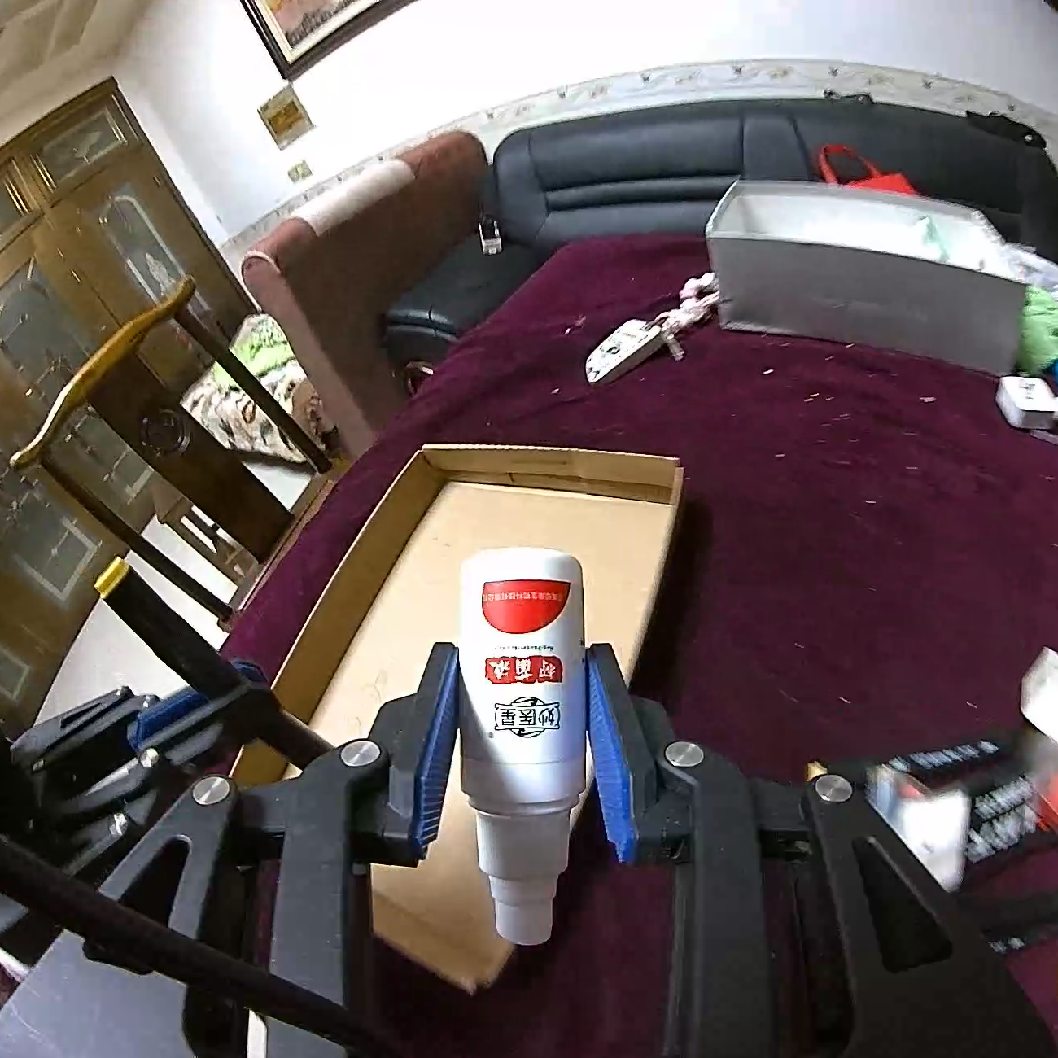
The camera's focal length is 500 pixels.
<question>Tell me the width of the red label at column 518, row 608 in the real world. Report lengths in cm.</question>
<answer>1.1</answer>
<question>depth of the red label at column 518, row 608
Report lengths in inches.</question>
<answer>4.1</answer>
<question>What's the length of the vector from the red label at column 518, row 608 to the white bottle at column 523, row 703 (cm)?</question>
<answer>2.0</answer>
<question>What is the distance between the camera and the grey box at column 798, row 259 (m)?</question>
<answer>0.293</answer>
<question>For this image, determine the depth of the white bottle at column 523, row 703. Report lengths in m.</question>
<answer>0.097</answer>
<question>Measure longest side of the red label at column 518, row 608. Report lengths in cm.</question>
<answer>1.7</answer>
